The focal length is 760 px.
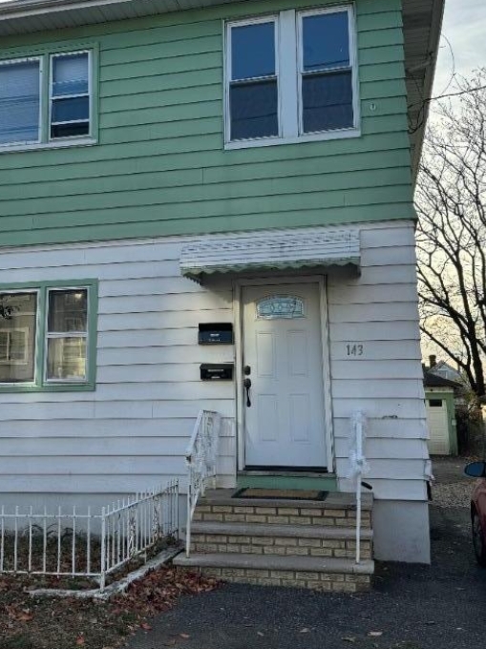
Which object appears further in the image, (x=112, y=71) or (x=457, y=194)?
(x=457, y=194)

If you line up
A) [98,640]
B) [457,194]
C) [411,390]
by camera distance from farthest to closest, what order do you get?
[457,194] > [411,390] > [98,640]

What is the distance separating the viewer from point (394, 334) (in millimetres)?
8692

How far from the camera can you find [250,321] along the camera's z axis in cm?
920

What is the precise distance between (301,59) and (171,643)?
6797mm

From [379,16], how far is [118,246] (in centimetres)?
424

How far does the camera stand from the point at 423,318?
31.0 metres

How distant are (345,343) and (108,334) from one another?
2.91 meters

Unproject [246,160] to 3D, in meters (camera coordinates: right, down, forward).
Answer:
(0.05, -2.01, 9.23)

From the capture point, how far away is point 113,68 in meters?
9.74

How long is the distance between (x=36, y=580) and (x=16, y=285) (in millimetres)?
4144

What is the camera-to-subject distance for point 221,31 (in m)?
9.49

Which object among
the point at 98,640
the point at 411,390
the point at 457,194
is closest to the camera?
the point at 98,640

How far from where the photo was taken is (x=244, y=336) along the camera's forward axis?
9168 mm

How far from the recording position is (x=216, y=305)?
9.18m

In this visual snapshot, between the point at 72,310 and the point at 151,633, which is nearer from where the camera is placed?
the point at 151,633

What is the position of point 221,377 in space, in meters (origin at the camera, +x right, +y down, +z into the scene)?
(-0.27, 0.62, 9.04)

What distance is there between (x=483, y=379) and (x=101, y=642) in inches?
1089

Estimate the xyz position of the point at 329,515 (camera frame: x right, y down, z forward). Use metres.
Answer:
(0.86, 1.90, 7.79)

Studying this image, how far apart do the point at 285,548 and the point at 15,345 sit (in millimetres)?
4458

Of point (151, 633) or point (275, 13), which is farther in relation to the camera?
point (275, 13)

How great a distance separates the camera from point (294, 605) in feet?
21.7

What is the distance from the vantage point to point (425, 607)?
22.1 ft
